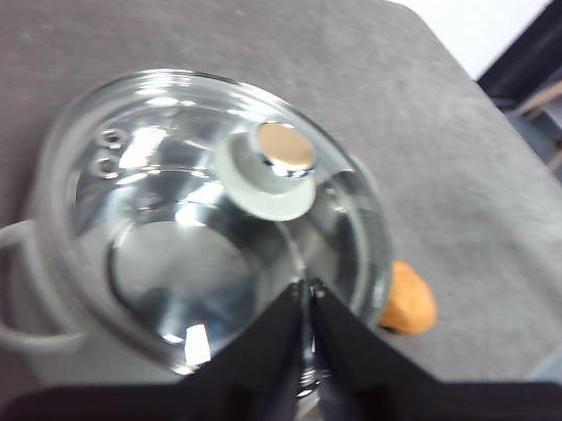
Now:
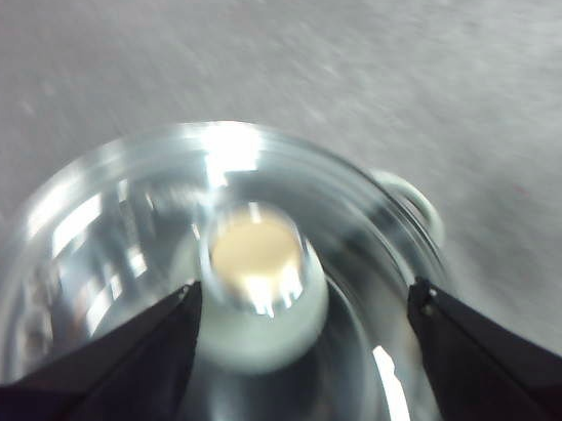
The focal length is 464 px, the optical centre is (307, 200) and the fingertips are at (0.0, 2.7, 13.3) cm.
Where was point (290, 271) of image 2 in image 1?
[302, 163]
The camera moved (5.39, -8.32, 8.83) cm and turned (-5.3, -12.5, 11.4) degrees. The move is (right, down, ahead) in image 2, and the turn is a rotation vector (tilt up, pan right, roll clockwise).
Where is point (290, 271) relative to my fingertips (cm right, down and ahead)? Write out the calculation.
In image 1: (302, 163)
Lens distortion: small
With the camera's turn undone = (302, 163) rotated by (5.3, 12.5, -11.4) degrees = (393, 110)
Disparity in y = 110 - 271 = -161 px
Pixels from centre = 110 - 200 = -90 px
Depth = (focal length · move down - pixels from centre · move ahead) / disparity = (464 · (-8.32) - (-90) · 8.83) / (-161) = (-3860.48 - (-794.7)) / (-161) = -3065.78 / (-161) = 19.0 cm
Right of the camera = (x - centre x) · depth / focal length = (290 - 307) · 19.0 / 464 = -0.7 cm
Down from the camera = (y - centre y) · depth / focal length = (271 - 200) · 19.0 / 464 = 2.9 cm
Offset = (right, down, depth) - fingertips = (-0.7, 2.9, 19.0) - (0.0, 2.7, 13.3) = (-0.7, 0.2, 5.7) cm
Between the fingers? no
